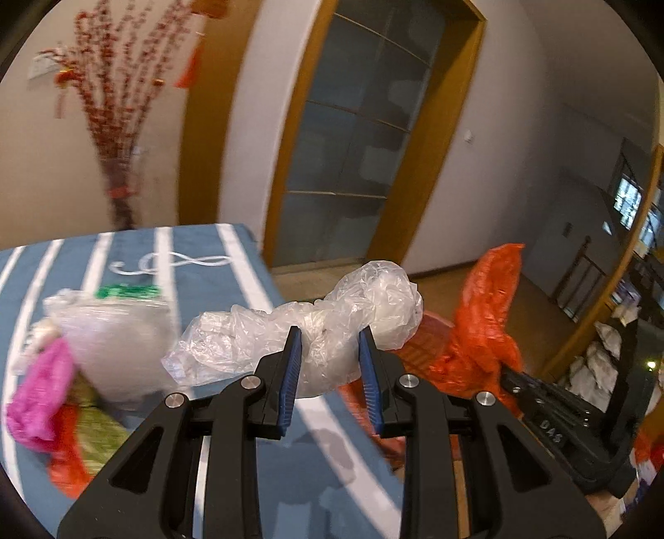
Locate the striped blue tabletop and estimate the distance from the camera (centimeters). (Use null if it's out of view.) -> (232, 265), 40 cm
